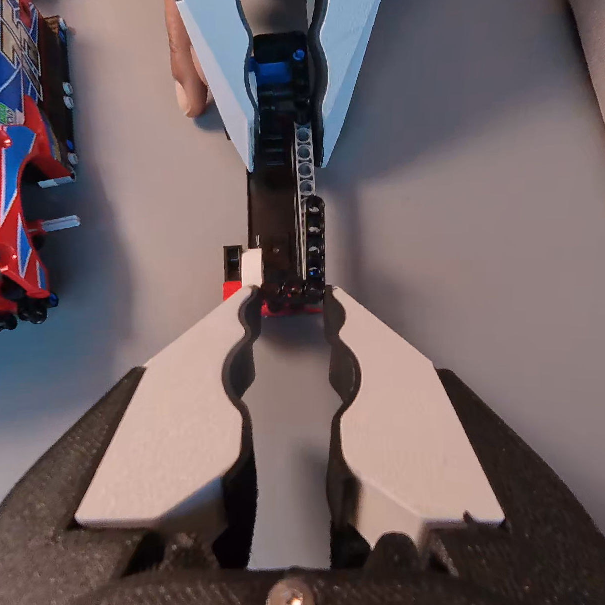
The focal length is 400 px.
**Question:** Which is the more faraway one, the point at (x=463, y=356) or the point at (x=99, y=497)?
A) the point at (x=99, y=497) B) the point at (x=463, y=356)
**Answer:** B) the point at (x=463, y=356)

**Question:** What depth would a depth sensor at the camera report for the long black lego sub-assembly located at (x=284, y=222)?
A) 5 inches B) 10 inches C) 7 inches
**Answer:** C) 7 inches

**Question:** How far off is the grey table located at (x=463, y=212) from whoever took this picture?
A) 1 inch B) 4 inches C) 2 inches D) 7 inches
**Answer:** D) 7 inches

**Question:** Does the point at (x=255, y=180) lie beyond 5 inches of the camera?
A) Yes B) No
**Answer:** A) Yes

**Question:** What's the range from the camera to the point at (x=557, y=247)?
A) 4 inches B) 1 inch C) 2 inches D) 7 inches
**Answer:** D) 7 inches

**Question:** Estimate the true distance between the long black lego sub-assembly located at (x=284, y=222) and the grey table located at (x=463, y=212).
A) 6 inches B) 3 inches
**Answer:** B) 3 inches

